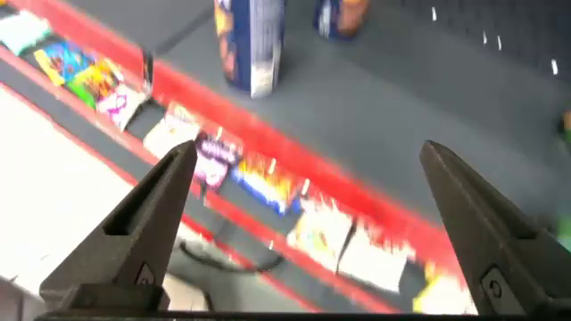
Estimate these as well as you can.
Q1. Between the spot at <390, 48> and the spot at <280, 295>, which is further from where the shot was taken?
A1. the spot at <280, 295>

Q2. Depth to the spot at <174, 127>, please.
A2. approx. 761 millimetres

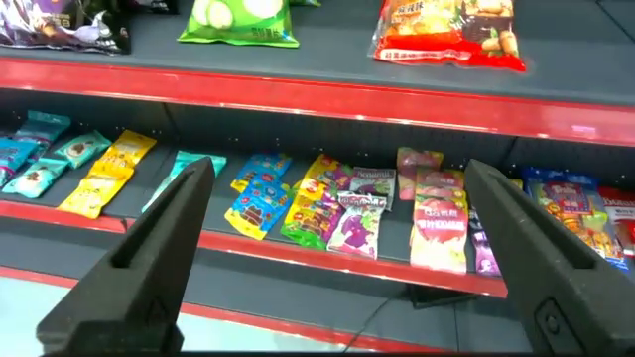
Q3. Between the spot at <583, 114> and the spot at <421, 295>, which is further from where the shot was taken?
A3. the spot at <421, 295>

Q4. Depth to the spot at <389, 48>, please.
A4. approx. 409 millimetres

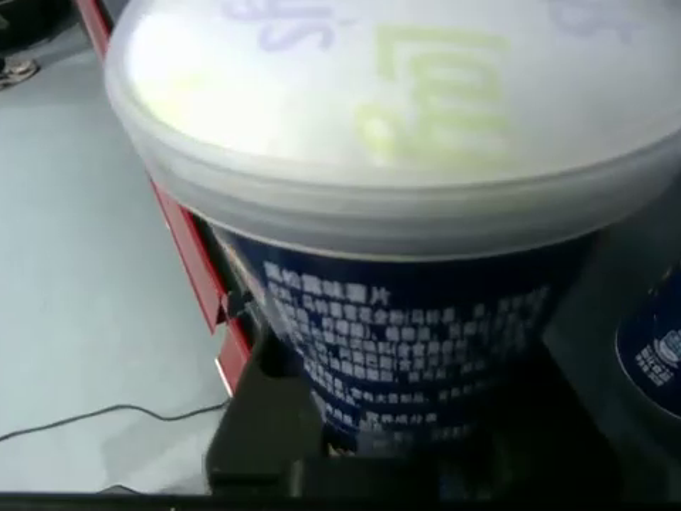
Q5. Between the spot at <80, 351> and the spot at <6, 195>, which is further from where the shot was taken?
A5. the spot at <6, 195>

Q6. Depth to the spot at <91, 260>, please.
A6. approx. 1451 millimetres

